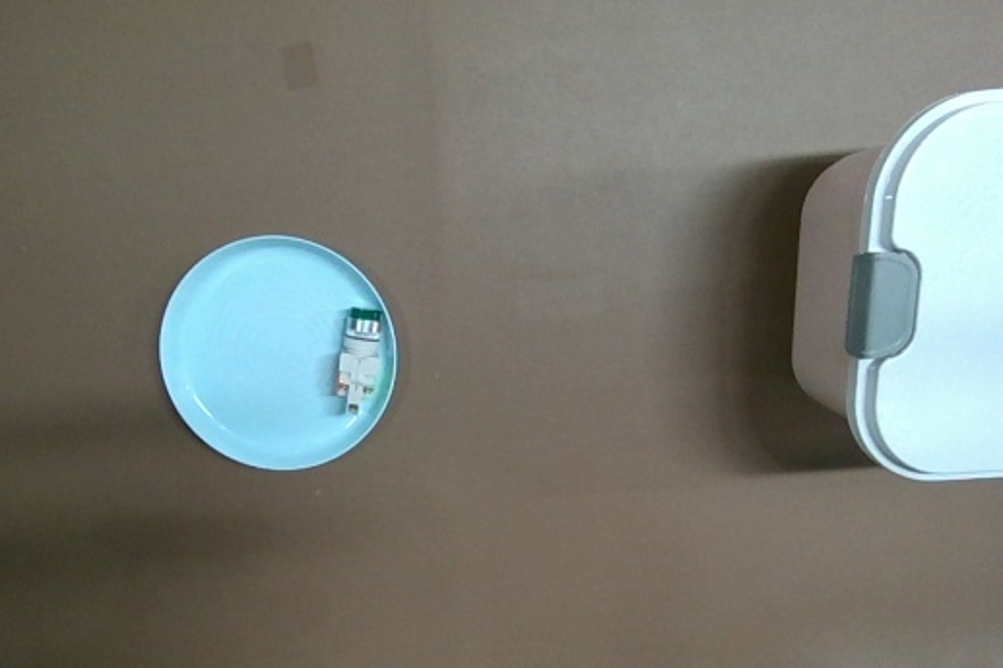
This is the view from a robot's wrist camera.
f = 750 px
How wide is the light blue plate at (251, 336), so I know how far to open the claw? 0.185 meters.
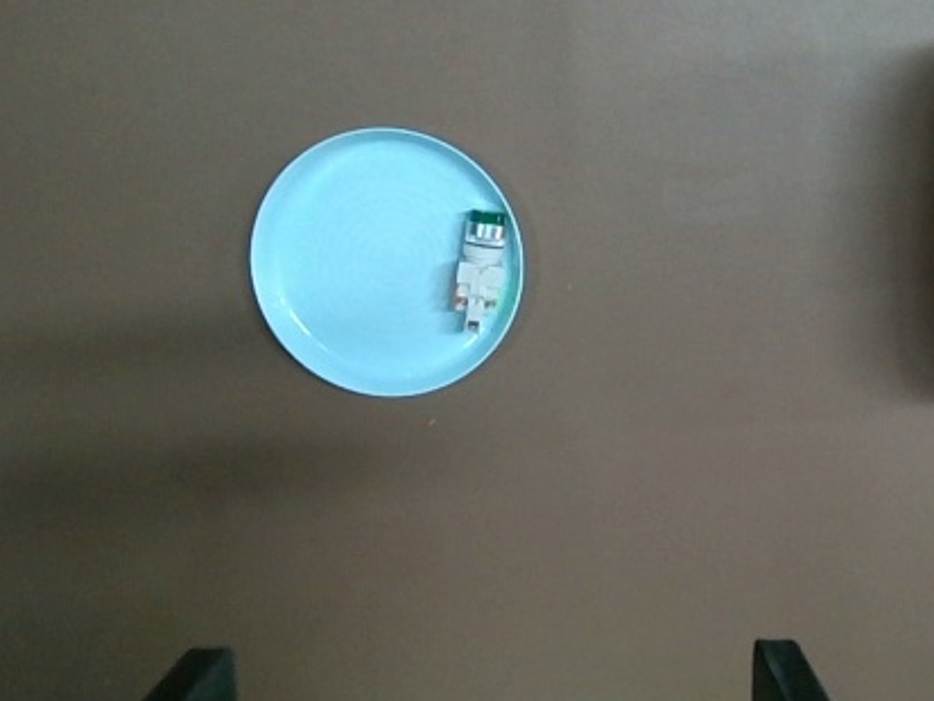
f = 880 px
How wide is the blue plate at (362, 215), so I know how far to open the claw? 0.185 meters.
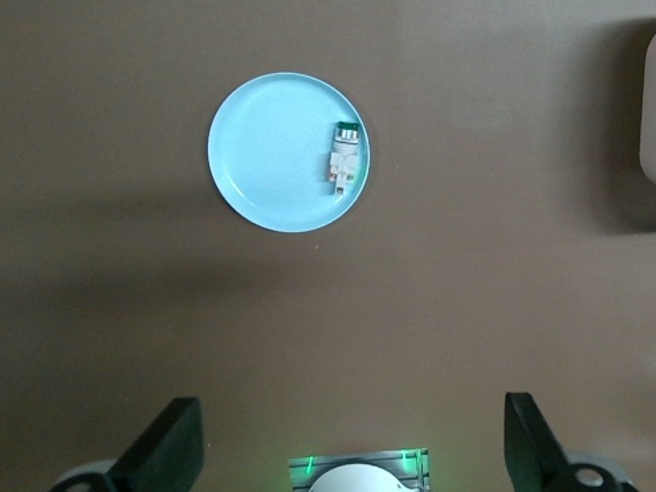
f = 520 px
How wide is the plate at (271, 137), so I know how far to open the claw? 0.184 meters.
